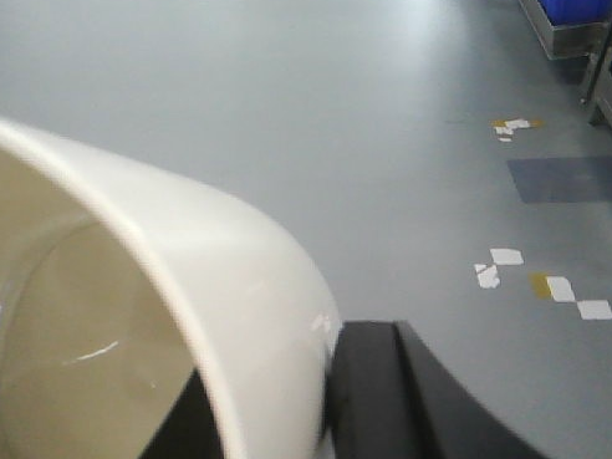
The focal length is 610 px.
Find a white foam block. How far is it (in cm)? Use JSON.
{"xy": [591, 310], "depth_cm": 131.0}
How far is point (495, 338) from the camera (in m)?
1.274
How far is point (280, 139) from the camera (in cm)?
173.0
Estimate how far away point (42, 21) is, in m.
2.243
